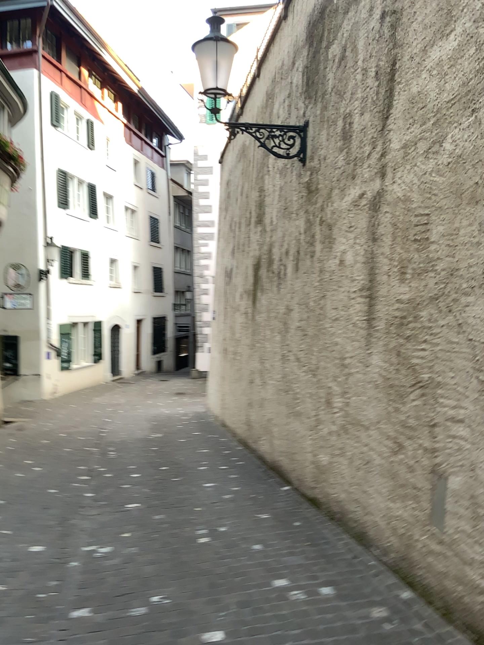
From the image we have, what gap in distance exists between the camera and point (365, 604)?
290 cm

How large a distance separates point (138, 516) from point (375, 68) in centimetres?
407

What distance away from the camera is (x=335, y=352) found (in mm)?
4355

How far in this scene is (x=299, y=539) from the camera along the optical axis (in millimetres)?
3963

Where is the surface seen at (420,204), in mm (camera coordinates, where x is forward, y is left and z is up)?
(3010, -1009, 625)

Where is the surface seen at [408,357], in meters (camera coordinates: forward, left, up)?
(3.06, -0.96, -0.24)

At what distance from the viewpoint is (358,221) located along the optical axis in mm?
3986

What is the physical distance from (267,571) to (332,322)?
6.50ft

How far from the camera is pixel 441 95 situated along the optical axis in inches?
111

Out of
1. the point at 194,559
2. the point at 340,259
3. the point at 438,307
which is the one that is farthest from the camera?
the point at 340,259

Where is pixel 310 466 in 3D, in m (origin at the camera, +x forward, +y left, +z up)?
(4.92, -0.63, -1.38)

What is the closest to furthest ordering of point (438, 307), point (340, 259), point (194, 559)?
point (438, 307) < point (194, 559) < point (340, 259)

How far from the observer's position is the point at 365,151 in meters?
3.91

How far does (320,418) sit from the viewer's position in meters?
4.69

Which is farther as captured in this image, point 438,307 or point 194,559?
point 194,559

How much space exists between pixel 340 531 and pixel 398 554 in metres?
1.03

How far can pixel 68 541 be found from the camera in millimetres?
4148

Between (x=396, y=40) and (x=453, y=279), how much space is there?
1.77 meters

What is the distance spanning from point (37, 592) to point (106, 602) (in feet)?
1.64

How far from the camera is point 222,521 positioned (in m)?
4.45

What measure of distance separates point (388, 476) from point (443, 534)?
24.9 inches

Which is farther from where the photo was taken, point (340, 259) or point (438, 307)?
point (340, 259)
